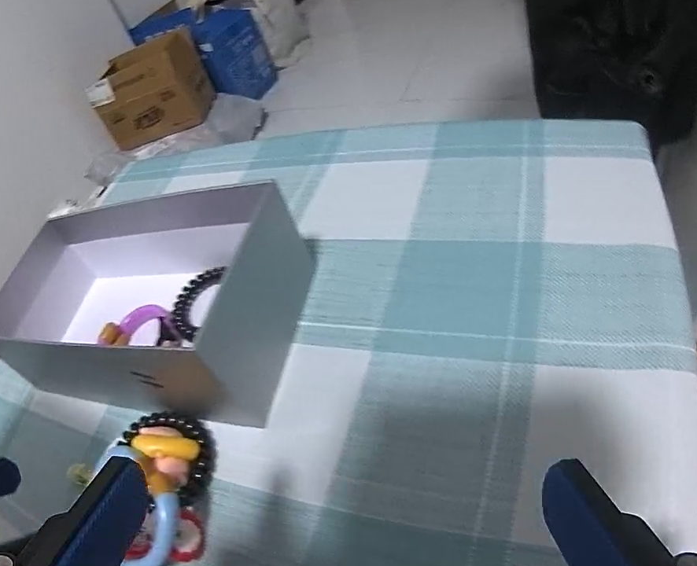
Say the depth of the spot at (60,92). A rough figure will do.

40 inches

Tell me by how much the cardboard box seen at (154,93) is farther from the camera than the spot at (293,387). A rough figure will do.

33 inches

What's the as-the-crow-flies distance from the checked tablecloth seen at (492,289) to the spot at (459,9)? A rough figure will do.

68 inches

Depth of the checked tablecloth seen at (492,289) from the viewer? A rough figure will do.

9 inches

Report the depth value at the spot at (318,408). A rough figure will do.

8 inches

